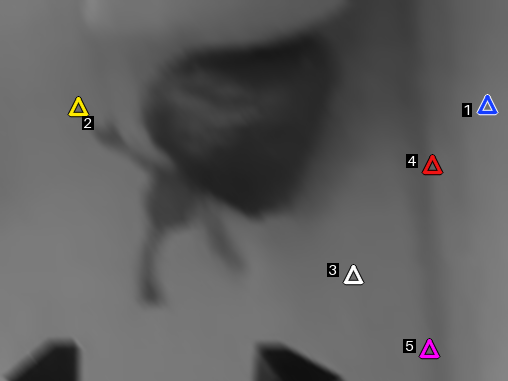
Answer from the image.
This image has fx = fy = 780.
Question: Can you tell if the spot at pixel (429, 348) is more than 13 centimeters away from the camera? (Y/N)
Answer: Y

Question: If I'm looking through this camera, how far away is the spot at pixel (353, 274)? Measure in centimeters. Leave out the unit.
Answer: 17.4

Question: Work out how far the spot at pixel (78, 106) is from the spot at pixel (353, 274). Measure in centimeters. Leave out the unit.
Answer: 7.0

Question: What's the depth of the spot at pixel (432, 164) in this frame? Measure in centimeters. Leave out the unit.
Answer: 16.2

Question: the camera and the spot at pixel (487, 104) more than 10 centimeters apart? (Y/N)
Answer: Y

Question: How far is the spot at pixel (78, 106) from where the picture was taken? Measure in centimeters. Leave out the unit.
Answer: 16.6

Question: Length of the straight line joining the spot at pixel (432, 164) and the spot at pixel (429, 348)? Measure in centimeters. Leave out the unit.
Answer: 4.3

